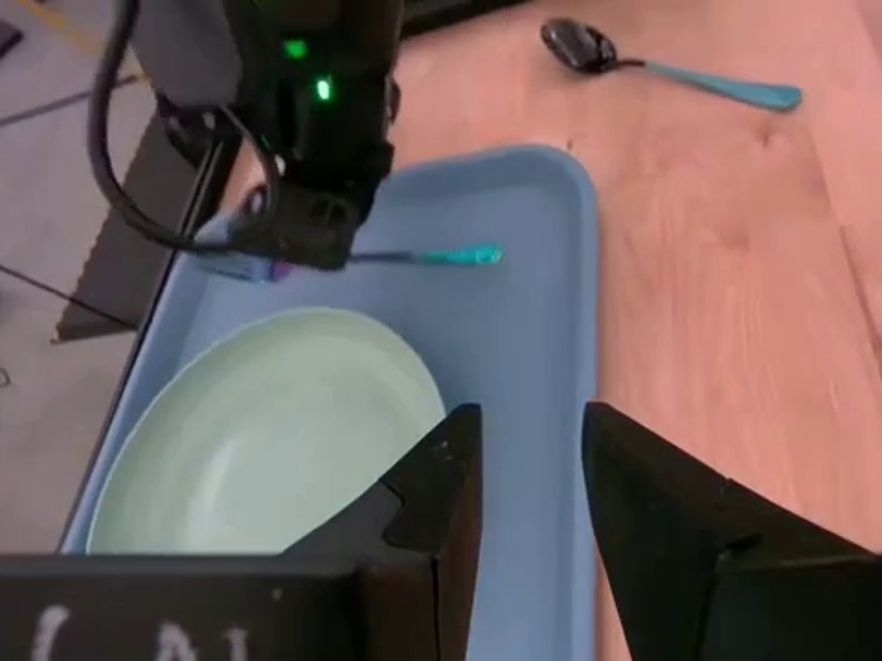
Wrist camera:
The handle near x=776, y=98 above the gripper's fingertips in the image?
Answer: yes
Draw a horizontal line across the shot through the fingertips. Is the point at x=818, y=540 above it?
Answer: no
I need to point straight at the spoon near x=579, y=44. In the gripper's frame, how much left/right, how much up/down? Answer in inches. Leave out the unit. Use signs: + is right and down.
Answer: [2.5, -4.4]
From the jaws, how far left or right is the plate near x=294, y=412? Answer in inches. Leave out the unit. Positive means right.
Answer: -5.5
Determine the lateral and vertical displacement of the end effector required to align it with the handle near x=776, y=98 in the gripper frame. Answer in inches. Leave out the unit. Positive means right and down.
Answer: [7.1, -2.8]
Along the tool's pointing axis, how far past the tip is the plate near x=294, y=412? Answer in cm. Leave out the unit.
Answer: 26.9
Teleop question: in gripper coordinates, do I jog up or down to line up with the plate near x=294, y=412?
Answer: down
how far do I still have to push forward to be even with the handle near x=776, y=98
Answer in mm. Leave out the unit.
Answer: 316
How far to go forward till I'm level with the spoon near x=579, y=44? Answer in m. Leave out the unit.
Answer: 0.404
